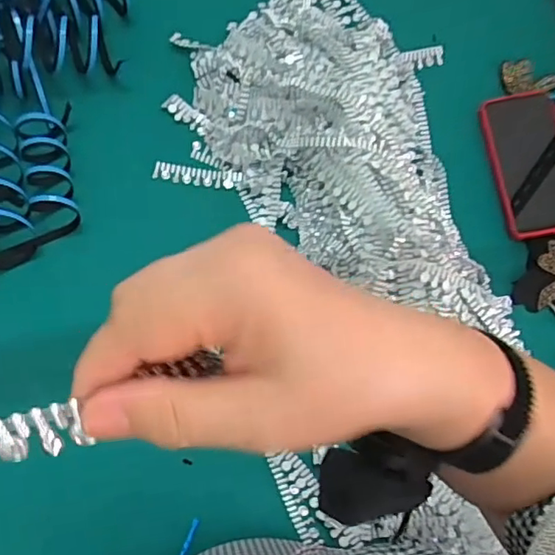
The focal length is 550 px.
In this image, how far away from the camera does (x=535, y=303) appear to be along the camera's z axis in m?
0.612

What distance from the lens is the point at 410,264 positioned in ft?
1.867

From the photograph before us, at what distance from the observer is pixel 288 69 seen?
2.190ft

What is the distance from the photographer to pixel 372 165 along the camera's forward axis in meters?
0.605

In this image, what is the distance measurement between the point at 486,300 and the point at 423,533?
0.241m

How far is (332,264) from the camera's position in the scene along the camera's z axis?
58.8 centimetres

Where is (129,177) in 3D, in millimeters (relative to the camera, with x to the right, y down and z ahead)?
(-167, -104, 645)

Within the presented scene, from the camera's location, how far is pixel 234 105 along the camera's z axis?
26.21 inches

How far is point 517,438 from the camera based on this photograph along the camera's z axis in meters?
0.237

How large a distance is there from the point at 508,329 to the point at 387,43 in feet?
1.171

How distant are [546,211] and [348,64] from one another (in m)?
0.442

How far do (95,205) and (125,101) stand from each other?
129 mm

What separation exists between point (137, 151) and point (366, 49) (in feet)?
0.904

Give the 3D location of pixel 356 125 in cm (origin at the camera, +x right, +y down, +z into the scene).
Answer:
(7.8, -14.6, 61.9)

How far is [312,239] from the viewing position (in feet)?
1.935

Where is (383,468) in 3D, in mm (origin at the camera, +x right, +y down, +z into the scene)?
(49, 90, 247)

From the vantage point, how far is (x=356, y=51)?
675 mm

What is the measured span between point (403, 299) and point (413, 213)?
0.091 m
